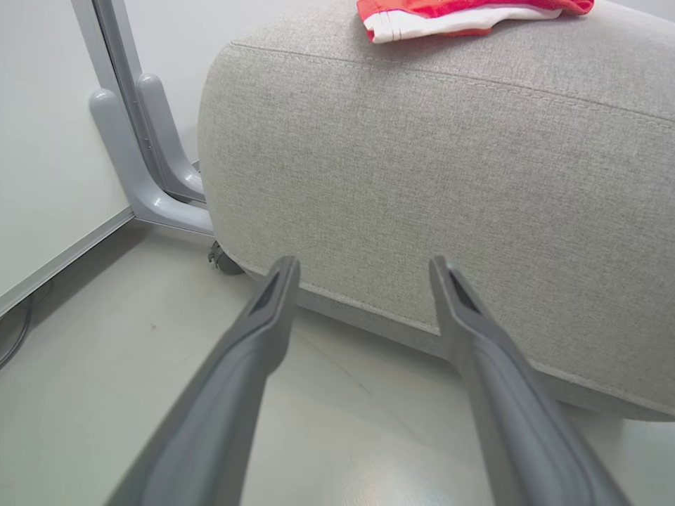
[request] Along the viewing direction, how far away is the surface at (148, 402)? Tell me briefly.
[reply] 401 millimeters, roughly.
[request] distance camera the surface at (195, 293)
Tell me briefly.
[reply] Somewhere near 521 millimeters.
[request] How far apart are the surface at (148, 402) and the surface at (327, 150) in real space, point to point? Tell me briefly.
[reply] ~347 millimeters
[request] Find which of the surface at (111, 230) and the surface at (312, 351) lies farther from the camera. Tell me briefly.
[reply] I think the surface at (111, 230).
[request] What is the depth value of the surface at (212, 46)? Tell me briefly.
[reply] Roughly 586 millimeters from the viewpoint.
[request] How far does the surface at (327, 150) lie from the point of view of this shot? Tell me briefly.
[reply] That's 257 millimeters.
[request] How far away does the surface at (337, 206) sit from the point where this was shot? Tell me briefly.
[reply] I'd estimate 278 millimeters.
